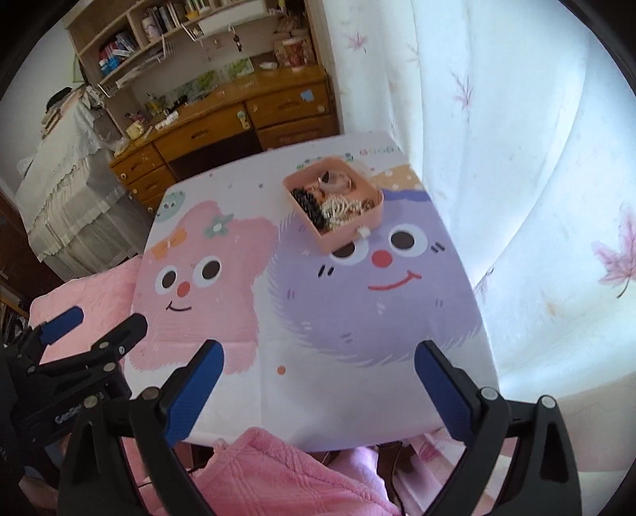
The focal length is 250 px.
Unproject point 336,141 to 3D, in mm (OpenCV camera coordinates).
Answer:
(44, -338, 554)

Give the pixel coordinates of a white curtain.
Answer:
[536,158]

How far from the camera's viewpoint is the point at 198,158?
996mm

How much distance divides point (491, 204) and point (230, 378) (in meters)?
0.42

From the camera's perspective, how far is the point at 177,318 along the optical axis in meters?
0.39

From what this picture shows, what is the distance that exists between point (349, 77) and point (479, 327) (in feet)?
2.07

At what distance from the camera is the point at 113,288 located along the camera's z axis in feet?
2.10

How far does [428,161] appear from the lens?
35.7 centimetres

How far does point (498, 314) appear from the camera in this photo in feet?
0.82

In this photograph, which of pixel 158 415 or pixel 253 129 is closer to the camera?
pixel 158 415

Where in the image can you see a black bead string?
(308, 206)

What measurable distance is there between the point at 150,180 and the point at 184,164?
21.8cm

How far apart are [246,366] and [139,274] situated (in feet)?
1.23

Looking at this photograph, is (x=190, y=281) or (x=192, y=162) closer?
(x=190, y=281)

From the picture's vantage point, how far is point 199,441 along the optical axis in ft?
0.92

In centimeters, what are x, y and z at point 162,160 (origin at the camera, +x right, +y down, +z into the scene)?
(-77.1, -55.9, 91.9)

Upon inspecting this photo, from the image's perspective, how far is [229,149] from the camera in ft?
3.18

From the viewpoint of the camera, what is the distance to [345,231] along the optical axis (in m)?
0.37

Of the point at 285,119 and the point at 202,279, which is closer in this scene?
the point at 202,279
